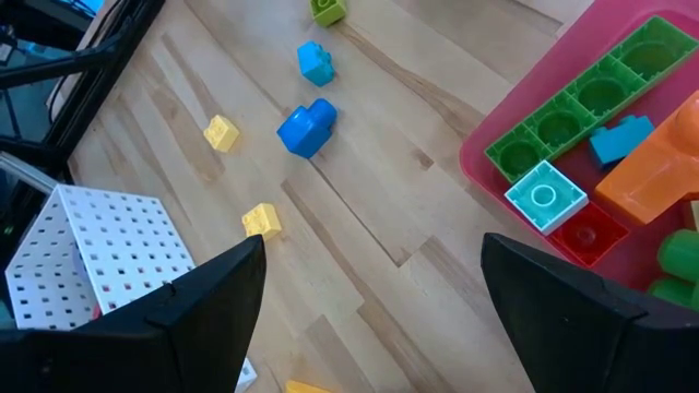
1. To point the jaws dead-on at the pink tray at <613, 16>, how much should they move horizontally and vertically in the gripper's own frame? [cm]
Shift it 18.4 centimetres right and 8.7 centimetres up.
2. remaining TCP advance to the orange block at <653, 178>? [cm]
Something like 7.9 centimetres.
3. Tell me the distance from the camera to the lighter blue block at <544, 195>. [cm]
It's roughly 21.1 centimetres from the lens.
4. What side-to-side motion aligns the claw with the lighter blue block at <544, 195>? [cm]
10.7 centimetres right.
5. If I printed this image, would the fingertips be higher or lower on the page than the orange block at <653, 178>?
In the image, the fingertips appear lower than the orange block at <653, 178>.
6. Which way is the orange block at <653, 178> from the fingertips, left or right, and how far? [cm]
Close to 14.9 centimetres right.
